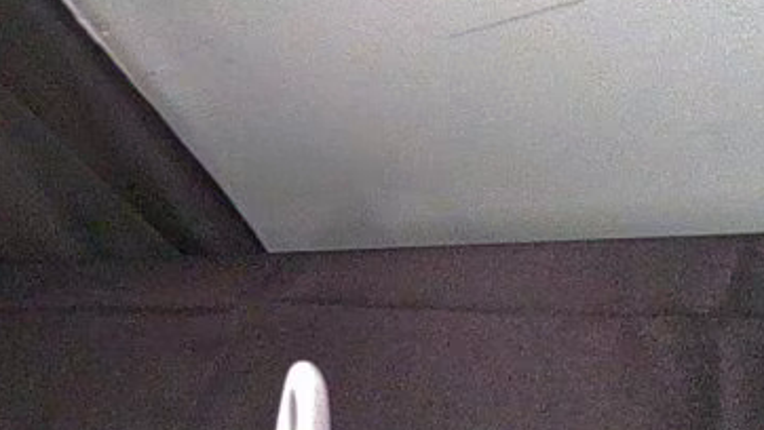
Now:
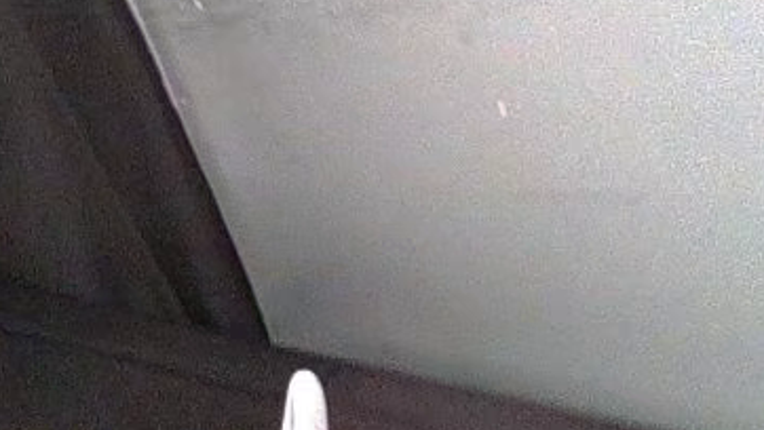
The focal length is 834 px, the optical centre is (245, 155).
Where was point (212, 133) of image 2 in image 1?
[143, 58]
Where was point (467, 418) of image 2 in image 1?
[409, 278]
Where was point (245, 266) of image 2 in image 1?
[221, 182]
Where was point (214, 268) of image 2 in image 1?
[188, 193]
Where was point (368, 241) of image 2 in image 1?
[326, 123]
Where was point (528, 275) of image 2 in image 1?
[491, 112]
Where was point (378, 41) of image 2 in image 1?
out of view
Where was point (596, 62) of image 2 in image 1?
out of view
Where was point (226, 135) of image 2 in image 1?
[158, 56]
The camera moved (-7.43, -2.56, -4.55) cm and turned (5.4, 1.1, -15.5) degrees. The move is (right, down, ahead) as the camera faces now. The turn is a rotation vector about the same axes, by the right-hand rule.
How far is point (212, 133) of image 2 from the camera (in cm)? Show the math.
Same point in image 1: (143, 58)
Lens distortion: small
Without the rotation = (143, 58) rotated by (-5.4, -1.1, 15.5) degrees = (147, 110)
Shift in x = 147 − 212 = -65 px
Pixels from centre = 147 − 245 = -98 px
Depth = (focal length × move right − pixels from centre × move ahead) ÷ shift = (834 × (-7.43) − (-98) × (-4.55)) ÷ (-65) = (-6196.62 − 445.9) ÷ (-65) = -6642.52 ÷ (-65) = 102.2 cm
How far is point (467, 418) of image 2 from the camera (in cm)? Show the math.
Same point in image 1: (409, 278)
Lens distortion: small
Without the rotation = (409, 278) rotated by (-5.4, -1.1, 15.5) degrees = (346, 396)
Shift in x = 346 − 467 = -121 px
Pixels from centre = 346 − 245 = 101 px
Depth = (focal length × move right − pixels from centre × move ahead) ÷ shift = (834 × (-7.43) − 101 × (-4.55)) ÷ (-121) = (-6196.62 − (-459.55)) ÷ (-121) = -5737.07 ÷ (-121) = 47.4 cm
